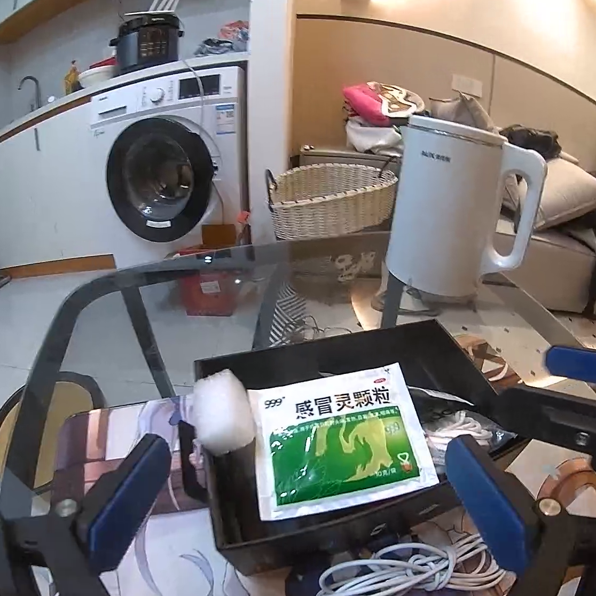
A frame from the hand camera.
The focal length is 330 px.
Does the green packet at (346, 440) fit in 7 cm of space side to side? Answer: no
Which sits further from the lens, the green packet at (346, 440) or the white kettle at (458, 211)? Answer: the white kettle
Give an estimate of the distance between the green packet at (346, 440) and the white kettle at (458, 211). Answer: 12.5 in
